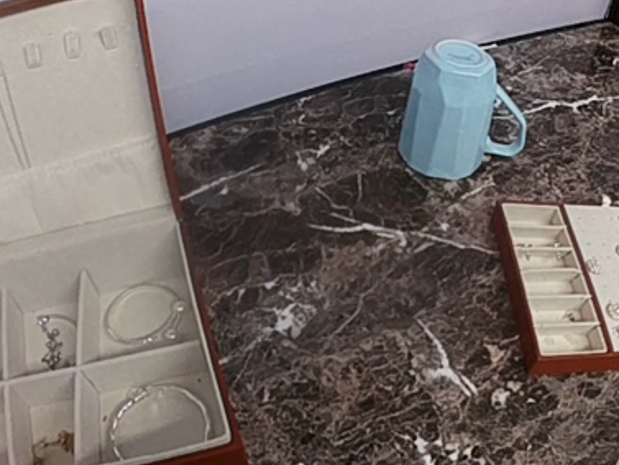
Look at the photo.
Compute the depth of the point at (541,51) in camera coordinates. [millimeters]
Roughly 686mm from the viewpoint.
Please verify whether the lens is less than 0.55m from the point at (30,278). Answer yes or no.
yes
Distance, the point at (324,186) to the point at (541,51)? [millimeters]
~403mm
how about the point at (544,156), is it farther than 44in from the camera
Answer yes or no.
no
